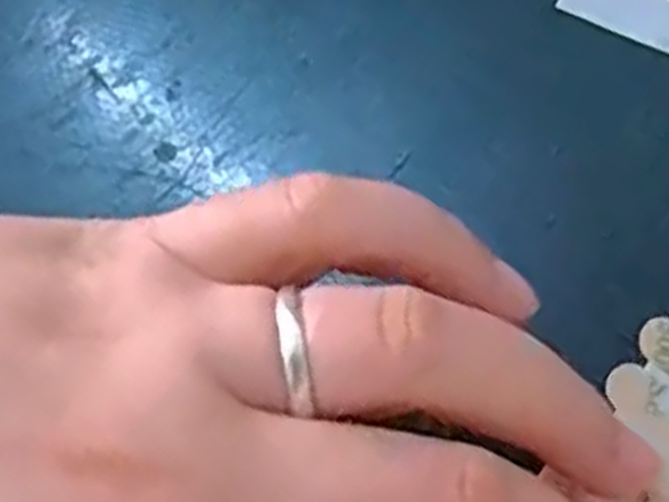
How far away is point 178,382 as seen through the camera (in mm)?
144

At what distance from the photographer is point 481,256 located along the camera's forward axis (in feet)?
0.536

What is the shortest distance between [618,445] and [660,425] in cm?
2.7

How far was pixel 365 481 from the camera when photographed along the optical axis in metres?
0.142

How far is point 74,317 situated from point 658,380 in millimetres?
103

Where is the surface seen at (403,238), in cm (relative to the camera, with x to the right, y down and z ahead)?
(1.1, -0.2, 15.9)

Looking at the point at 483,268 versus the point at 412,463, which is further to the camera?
the point at 483,268

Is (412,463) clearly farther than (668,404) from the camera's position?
No

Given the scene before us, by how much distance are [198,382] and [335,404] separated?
0.019m

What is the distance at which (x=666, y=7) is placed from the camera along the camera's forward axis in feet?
0.664

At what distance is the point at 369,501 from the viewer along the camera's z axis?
0.142m

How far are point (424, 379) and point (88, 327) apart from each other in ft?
0.155

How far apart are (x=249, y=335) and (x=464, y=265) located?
37 mm

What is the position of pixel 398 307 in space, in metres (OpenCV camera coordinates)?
(0.009, 0.008, 0.145)

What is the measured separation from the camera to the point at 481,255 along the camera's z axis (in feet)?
0.536

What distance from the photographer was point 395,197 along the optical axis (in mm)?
158

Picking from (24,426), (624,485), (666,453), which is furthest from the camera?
(666,453)

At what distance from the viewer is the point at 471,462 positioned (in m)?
0.145

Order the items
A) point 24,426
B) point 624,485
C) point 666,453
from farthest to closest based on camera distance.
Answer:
1. point 666,453
2. point 624,485
3. point 24,426

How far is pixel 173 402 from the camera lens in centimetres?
14.3

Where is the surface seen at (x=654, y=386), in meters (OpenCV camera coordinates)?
(0.059, 0.025, 0.186)

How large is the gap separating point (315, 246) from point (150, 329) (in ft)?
0.086

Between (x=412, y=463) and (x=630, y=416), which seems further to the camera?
(x=630, y=416)
